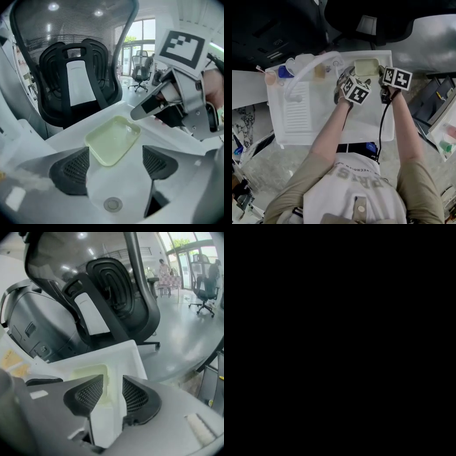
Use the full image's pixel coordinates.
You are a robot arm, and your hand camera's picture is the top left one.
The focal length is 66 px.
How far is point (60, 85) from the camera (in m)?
0.186
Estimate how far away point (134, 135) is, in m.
0.149
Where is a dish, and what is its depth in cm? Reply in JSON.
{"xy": [112, 140], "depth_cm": 13.7}
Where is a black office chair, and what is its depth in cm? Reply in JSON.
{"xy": [75, 82], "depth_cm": 19.7}
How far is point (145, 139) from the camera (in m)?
0.140
